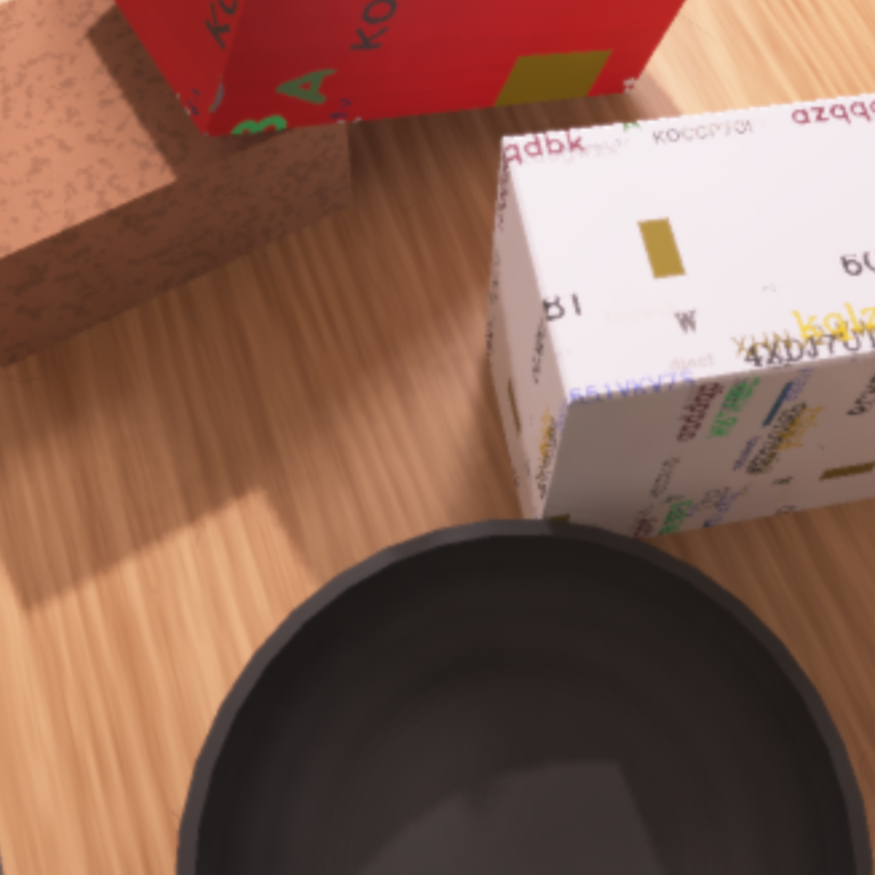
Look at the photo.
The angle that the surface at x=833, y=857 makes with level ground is 63°.
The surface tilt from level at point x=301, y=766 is 41°.
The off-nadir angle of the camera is 25°.
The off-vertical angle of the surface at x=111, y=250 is 0°.
